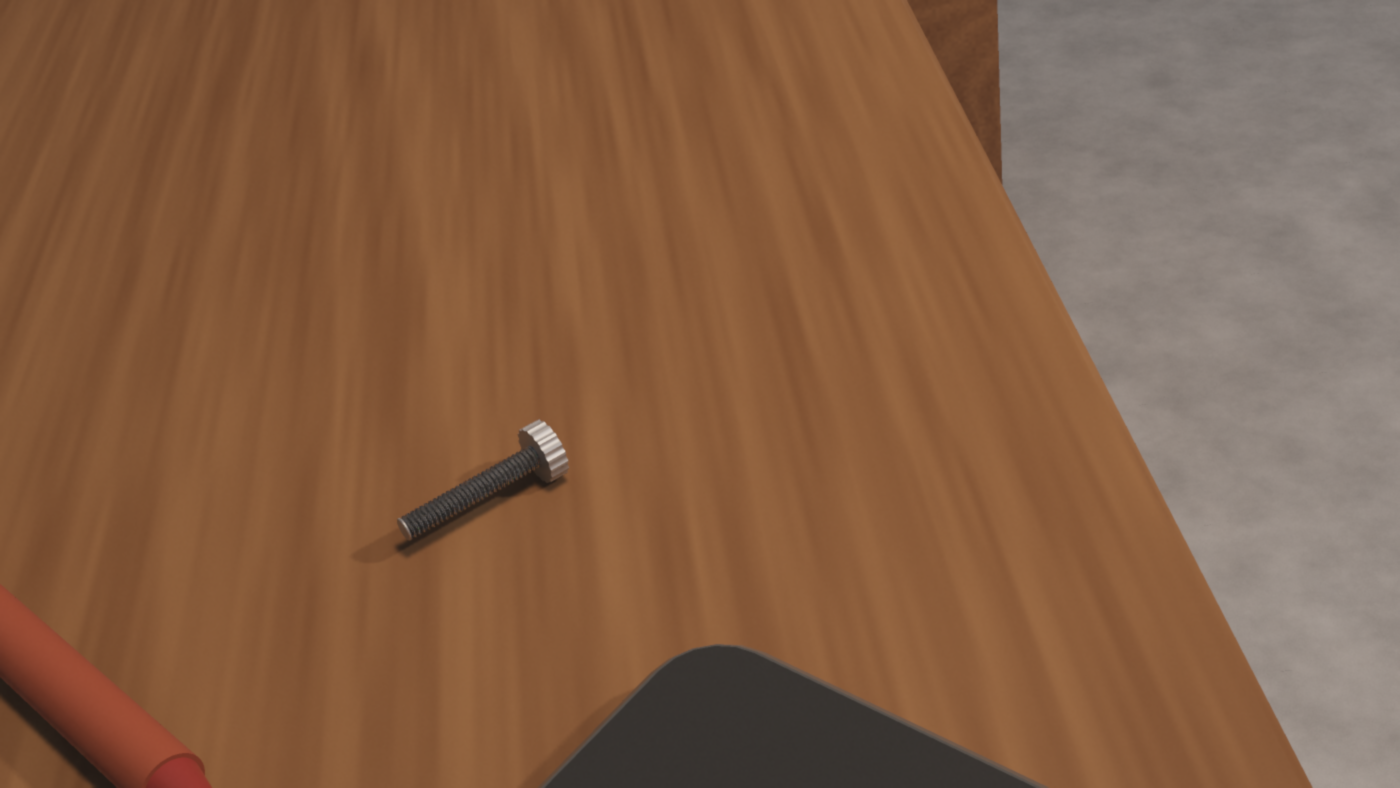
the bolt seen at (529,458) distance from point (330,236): 0.096 meters
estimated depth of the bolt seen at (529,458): 0.264 meters
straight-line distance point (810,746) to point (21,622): 0.117 meters
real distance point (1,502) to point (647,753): 0.134 meters
